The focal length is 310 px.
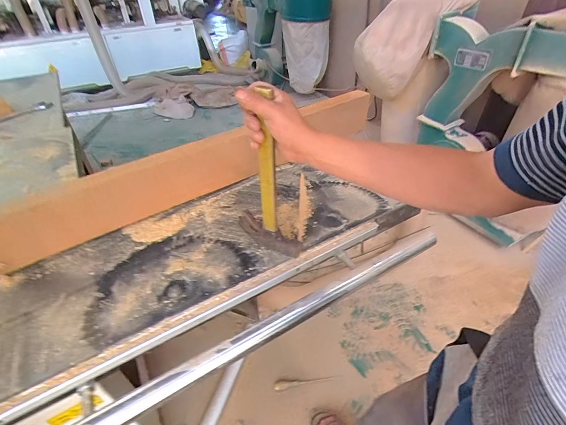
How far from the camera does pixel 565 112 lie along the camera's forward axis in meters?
0.268

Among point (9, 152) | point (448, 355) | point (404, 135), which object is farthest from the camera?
point (404, 135)

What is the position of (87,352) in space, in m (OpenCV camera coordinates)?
(-0.309, 0.220, 0.485)

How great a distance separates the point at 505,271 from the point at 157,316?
174.1cm

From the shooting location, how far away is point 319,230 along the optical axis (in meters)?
0.668

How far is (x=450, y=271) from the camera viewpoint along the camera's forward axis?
63.44 inches

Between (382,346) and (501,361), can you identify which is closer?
(501,361)

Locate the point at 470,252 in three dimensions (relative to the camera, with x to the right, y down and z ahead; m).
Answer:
(1.023, 0.218, 1.675)

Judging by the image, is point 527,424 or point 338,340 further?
point 338,340

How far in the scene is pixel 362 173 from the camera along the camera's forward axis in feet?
1.457

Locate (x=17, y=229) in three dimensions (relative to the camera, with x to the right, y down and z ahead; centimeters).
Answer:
(-49.3, 3.1, 57.0)

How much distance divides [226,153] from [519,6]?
73.52 inches

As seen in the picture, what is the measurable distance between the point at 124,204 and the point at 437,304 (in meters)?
1.426

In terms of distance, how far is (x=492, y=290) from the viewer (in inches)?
58.99

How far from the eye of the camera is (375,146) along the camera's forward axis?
0.441 m

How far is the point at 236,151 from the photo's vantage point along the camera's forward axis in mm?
758

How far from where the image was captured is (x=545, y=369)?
22.1 centimetres

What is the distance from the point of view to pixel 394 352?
1305 mm

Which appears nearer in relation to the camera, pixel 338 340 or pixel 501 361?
pixel 501 361

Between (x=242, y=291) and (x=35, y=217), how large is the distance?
1.363 ft

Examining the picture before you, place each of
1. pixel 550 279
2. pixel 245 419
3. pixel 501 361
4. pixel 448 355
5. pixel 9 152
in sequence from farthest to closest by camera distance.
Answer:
pixel 245 419, pixel 9 152, pixel 448 355, pixel 501 361, pixel 550 279

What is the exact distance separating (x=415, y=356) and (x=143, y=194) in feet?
4.076

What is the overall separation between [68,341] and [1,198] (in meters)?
0.553
